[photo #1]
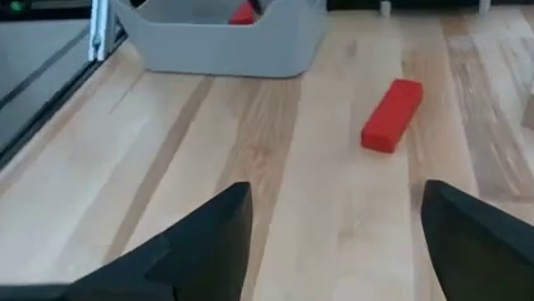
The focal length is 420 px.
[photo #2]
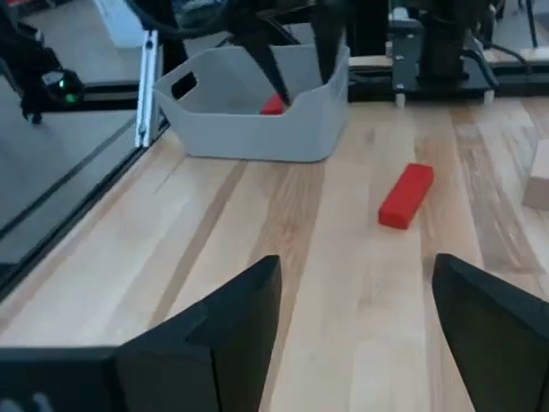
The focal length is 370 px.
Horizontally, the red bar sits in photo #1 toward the right.
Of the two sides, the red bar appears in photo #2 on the right.
